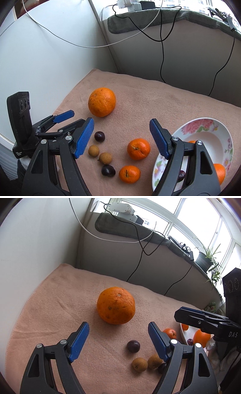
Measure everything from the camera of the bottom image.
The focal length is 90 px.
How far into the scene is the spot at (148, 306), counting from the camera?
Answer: 0.246 metres.
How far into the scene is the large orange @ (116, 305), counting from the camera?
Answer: 0.148 metres.
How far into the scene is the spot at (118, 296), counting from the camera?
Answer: 0.157 metres.
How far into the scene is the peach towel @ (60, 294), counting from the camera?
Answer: 0.172 metres.
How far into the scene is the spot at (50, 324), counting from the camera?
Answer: 0.124 metres.
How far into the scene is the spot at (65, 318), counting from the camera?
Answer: 0.144 metres.
